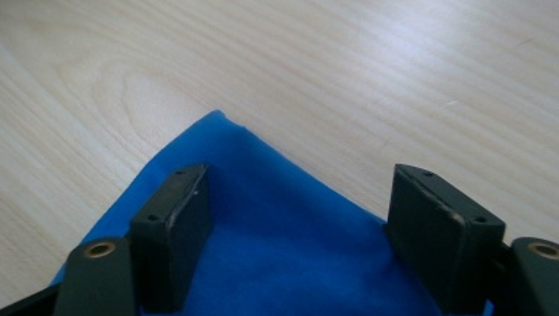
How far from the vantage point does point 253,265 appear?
9.2 centimetres

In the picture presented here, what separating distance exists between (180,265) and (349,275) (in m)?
0.048

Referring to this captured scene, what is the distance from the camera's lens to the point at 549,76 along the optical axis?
0.563 ft

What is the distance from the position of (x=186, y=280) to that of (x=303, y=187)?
0.044 meters

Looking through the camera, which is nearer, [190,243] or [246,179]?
[190,243]

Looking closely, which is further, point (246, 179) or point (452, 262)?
point (246, 179)

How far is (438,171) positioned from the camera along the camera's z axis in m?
0.137

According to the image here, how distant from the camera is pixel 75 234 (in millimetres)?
111

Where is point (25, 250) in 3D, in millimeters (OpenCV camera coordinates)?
(-88, 32, 106)

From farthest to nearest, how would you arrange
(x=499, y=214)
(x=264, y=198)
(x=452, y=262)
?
(x=499, y=214) → (x=264, y=198) → (x=452, y=262)

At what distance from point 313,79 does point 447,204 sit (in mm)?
98

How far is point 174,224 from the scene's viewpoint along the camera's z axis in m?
0.068

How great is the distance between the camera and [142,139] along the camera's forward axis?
0.431ft

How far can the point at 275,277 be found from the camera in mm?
90

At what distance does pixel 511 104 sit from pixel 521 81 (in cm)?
1.9

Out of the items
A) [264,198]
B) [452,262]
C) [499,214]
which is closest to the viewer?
[452,262]

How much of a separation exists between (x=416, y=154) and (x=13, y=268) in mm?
159

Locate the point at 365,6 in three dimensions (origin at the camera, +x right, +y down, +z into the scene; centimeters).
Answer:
(4.9, -8.7, 18.6)

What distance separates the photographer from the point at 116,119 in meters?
0.135

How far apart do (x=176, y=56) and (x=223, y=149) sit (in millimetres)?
74

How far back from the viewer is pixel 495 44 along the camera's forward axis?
7.09 inches

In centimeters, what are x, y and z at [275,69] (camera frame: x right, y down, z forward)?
(-0.2, -4.3, 15.6)

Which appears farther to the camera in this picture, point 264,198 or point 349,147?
point 349,147
